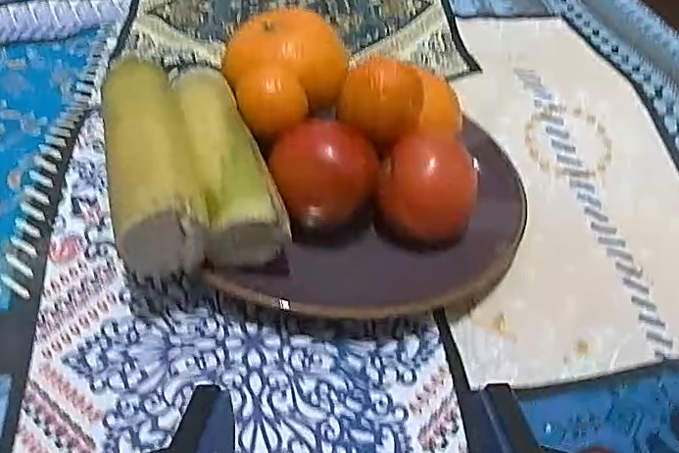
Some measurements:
Which is safer from a crop that removes the bottom part of the photo, the red tomato at (428, 186) or the small orange at (384, 93)?
A. the small orange
B. the red tomato
A
Does a band rising from the image's bottom edge touch the small orange at (384, 93) before it touches the red tomato at (428, 186)?
A. yes
B. no
B
